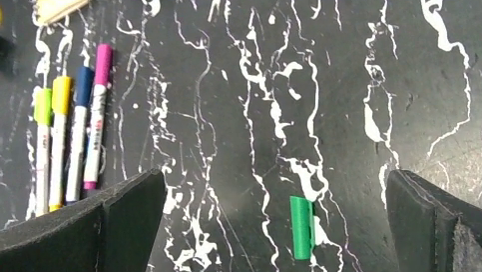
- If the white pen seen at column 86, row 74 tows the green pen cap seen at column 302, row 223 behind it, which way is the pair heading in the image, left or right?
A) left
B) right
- A
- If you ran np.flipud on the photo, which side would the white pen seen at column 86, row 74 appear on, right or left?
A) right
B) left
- B
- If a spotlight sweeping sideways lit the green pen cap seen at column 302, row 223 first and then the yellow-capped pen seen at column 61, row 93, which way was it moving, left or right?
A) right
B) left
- B
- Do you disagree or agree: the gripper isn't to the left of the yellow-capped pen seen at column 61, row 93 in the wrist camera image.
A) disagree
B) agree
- B
